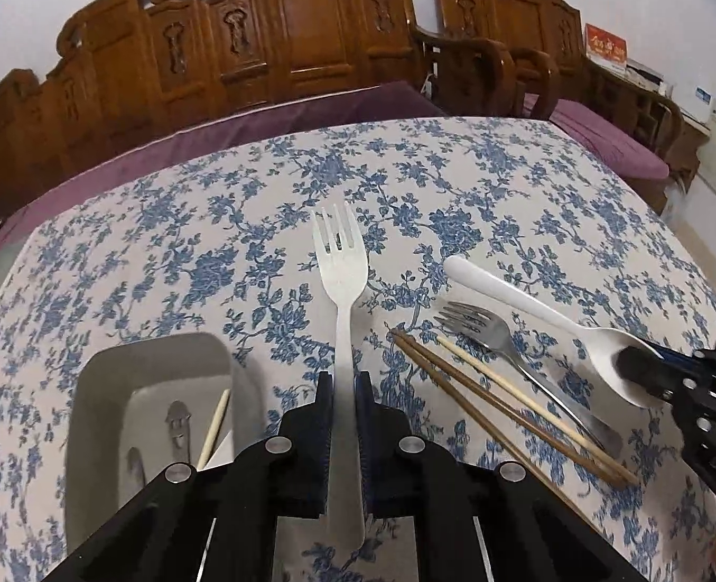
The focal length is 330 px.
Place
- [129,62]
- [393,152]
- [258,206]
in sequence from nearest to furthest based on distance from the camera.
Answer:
[258,206] < [393,152] < [129,62]

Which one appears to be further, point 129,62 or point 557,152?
point 129,62

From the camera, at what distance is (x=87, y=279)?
11.39 inches

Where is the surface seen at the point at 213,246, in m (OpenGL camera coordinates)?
(-0.144, 0.046, -0.302)

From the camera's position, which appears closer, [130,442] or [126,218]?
[130,442]

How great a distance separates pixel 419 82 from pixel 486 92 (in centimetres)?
46.2

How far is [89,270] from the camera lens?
11.83 inches

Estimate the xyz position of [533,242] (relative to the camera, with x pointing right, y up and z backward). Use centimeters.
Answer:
(17.1, 4.8, -28.1)

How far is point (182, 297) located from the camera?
0.856 feet

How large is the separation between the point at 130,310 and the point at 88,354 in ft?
0.206

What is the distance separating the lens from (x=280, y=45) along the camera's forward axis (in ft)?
2.686

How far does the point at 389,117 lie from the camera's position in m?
0.752

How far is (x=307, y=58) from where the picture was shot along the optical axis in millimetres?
860

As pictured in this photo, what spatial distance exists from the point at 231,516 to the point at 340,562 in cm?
13.5

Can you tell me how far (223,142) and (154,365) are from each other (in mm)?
749

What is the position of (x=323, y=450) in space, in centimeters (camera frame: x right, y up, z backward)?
(-0.9, -4.2, -7.8)

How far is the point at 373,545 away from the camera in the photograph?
0.139 m

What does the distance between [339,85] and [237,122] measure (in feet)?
1.190

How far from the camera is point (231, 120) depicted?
0.851 m

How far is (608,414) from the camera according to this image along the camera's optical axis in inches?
6.74

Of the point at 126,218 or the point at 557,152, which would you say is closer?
the point at 126,218

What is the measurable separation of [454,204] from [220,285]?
243 mm

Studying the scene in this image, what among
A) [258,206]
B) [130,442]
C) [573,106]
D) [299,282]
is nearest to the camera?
[130,442]
